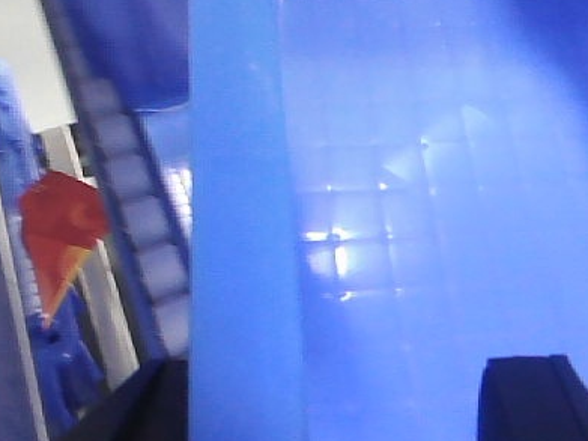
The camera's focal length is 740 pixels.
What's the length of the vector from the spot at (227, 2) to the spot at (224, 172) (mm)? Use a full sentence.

Taking depth into account, the spot at (227, 2) and the spot at (224, 172) are 58 millimetres apart.

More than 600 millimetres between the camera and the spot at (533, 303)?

no

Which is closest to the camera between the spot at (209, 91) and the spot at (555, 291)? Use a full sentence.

In this photo, of the spot at (209, 91) and the spot at (555, 291), the one closer to the camera is the spot at (209, 91).

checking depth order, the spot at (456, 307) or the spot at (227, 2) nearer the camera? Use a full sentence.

Out of the spot at (456, 307) and the spot at (227, 2), closest to the camera is the spot at (227, 2).

